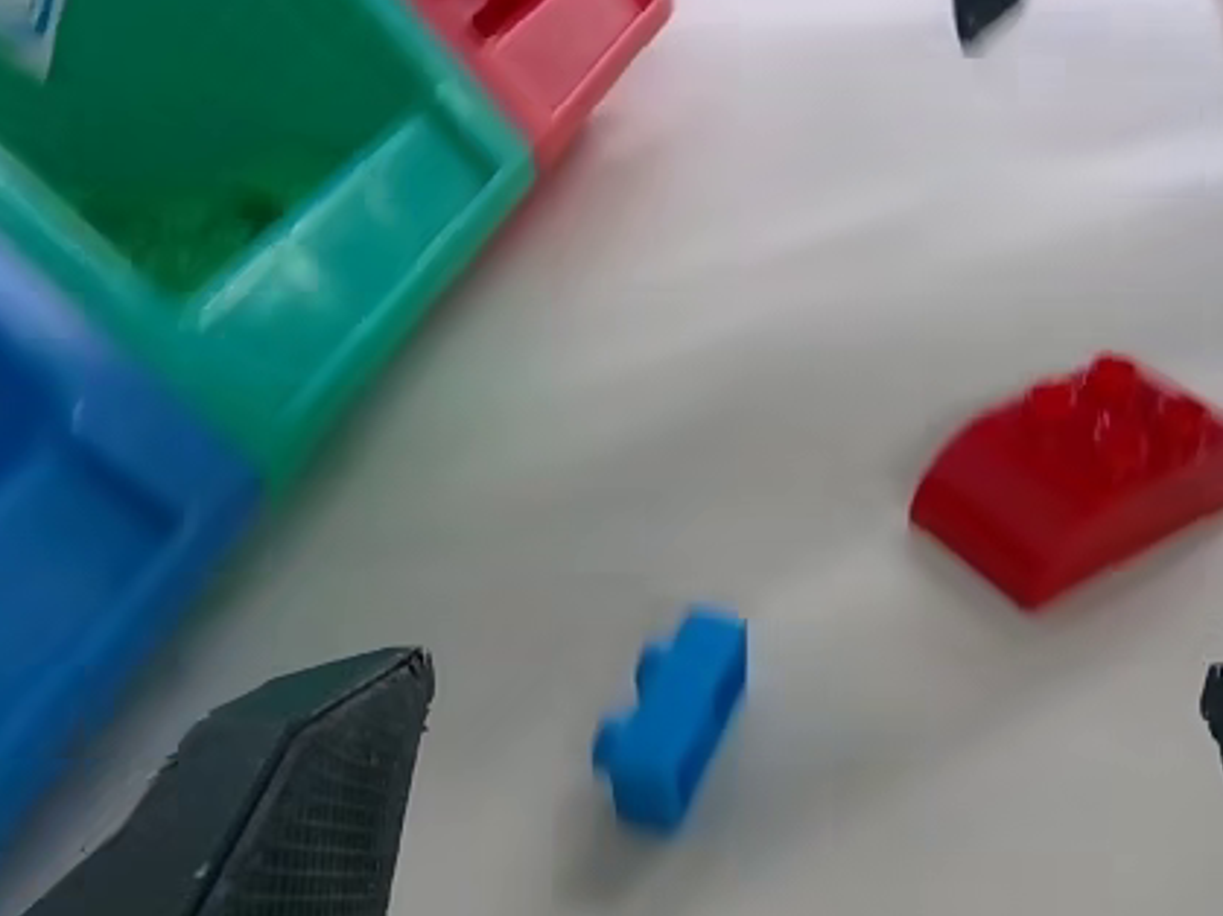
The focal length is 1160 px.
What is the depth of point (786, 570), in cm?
20.9
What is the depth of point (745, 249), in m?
0.296
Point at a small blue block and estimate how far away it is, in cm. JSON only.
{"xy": [658, 748], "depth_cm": 15.9}
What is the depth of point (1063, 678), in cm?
19.2
